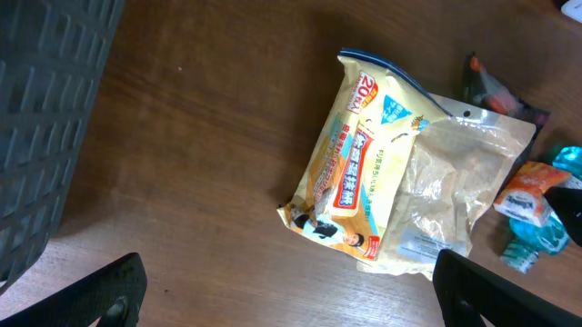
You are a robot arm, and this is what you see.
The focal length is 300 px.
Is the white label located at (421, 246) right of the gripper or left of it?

right

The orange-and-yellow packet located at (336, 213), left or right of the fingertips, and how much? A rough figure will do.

right 5 centimeters

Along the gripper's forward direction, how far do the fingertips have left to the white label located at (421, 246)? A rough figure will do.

20 centimeters

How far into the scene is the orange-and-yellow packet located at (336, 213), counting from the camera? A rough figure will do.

30 centimeters

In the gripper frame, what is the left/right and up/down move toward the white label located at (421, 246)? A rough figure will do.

right 15 centimeters / down 17 centimeters

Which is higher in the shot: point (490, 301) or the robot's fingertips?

the robot's fingertips

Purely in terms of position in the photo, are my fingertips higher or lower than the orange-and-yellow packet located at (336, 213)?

lower

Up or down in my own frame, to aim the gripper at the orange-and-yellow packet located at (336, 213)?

down

